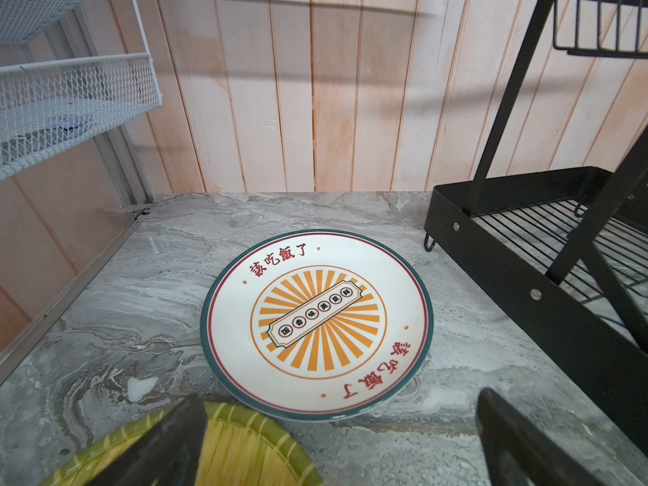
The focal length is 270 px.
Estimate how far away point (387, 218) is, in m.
0.395
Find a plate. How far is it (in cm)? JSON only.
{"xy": [317, 326], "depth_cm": 24.3}
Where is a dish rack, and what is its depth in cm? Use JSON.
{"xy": [638, 247], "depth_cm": 35.0}
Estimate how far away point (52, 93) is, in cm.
21.5
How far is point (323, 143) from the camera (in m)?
0.445
